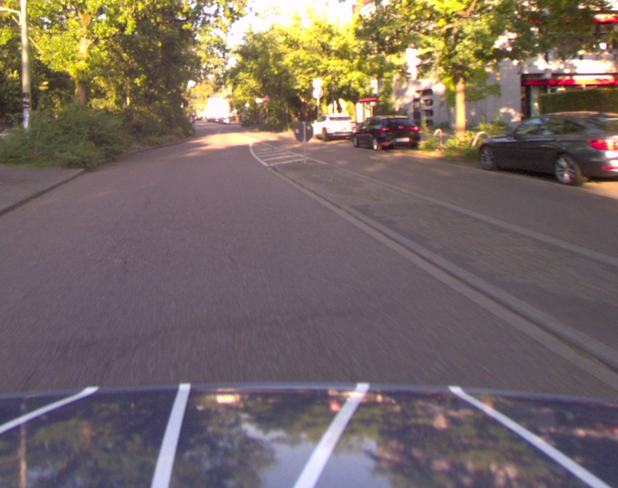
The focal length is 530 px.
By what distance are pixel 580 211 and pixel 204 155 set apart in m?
13.9

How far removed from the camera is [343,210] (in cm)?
916

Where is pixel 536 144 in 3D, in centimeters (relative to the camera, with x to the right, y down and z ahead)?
(489, -231, 1305)

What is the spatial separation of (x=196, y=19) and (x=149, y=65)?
5.12m

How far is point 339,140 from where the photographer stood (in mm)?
31531

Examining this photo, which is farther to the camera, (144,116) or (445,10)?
(144,116)

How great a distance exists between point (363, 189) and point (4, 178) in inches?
351

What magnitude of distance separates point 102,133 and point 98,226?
37.2 ft

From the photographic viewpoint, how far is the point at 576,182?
39.6 feet

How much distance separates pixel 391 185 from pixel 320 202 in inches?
126

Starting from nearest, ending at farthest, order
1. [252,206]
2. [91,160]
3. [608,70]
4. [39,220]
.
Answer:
[39,220], [252,206], [91,160], [608,70]

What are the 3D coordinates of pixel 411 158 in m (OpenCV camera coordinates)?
(3.43, -3.08, 19.73)

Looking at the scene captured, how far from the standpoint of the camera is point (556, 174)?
41.1ft

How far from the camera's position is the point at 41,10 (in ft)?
71.2

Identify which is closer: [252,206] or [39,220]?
[39,220]

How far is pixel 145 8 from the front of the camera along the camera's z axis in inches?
792

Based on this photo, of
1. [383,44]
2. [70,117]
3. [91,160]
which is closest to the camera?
[91,160]

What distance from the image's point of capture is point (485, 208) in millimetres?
9898

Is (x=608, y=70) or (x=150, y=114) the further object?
(x=608, y=70)

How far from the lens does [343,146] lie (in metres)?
26.3

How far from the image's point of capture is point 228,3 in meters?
21.9

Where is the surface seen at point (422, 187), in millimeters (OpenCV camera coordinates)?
(2338, -1284, 12321)

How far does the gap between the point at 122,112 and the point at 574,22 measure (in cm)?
2009
